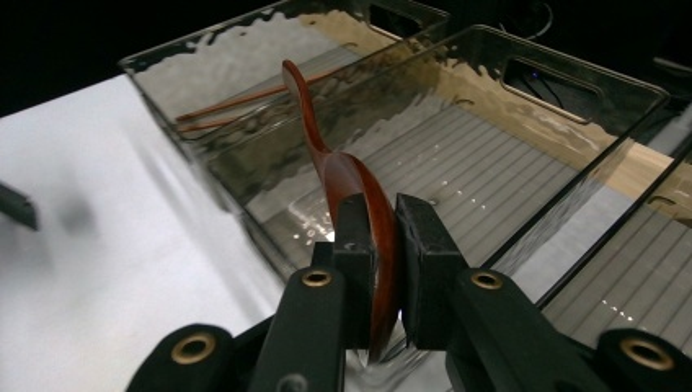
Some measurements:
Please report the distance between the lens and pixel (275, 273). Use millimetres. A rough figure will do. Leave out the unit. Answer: 245
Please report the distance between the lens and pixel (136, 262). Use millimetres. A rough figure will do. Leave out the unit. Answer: 262
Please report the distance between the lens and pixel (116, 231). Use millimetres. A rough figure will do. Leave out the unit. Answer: 283
